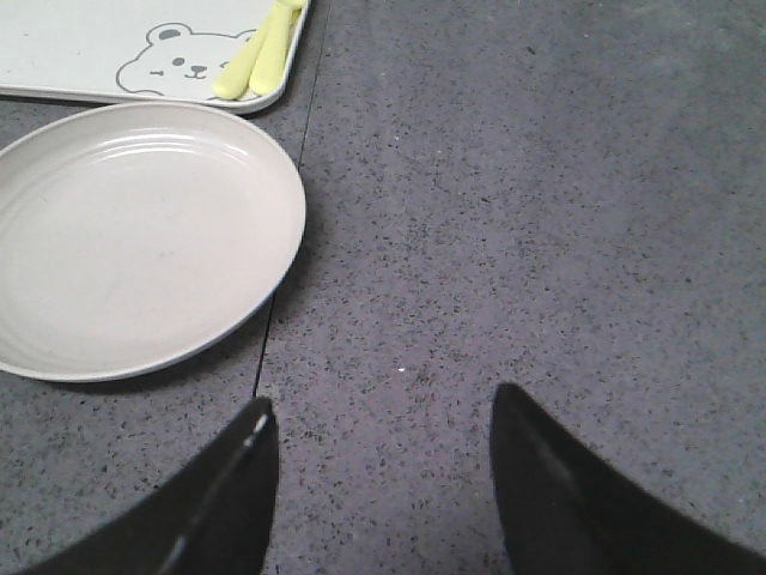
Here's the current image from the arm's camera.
Seen from the wrist camera, should the robot steer its gripper left or right to approach the faint bear drawing near (182, 60)?
Left
Which side edge, right or left, could the faint bear drawing near (182, 60) reach with the shorter sideways trip?
Left
